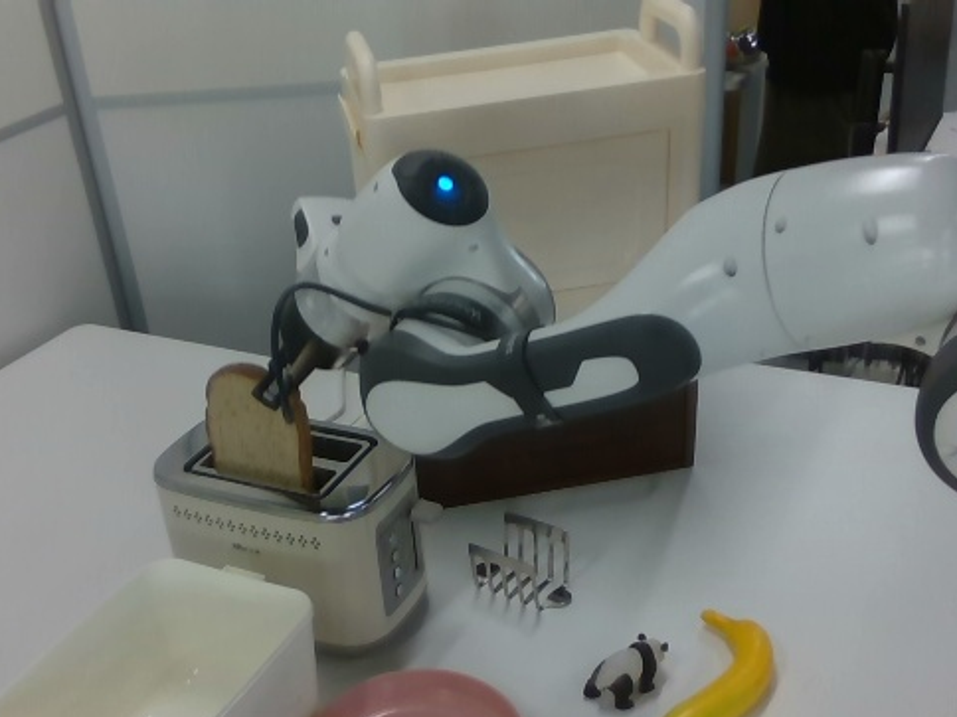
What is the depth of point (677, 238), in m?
0.741
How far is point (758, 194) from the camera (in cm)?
71.2
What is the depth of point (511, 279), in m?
0.871
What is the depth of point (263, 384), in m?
1.038
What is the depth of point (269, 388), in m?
1.027
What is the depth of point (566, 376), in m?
0.764
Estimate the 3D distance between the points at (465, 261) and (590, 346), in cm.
15.2
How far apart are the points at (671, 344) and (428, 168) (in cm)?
23.0
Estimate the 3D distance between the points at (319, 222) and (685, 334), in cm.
35.6
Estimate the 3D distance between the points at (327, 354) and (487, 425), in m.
0.220
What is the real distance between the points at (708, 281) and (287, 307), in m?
0.396
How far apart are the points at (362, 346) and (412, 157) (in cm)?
16.9
